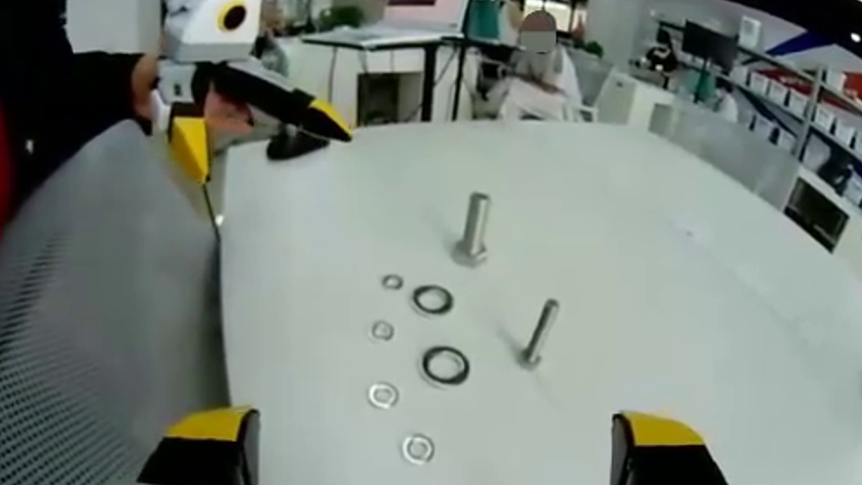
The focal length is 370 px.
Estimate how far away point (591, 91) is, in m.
2.090
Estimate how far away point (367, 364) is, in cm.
24.3
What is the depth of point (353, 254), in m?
0.339
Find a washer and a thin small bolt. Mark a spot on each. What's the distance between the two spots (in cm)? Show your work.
Washer: pixel (444, 355), depth ≈ 25.4 cm
Thin small bolt: pixel (532, 355), depth ≈ 24.8 cm
Offset across the image ≈ 6.3 cm
Depth offset = 25.4 − 24.8 = 0.6 cm
Total distance = √(offset across the image² + depth offset²) = √(6.3² + 0.6²) = 6.3 cm
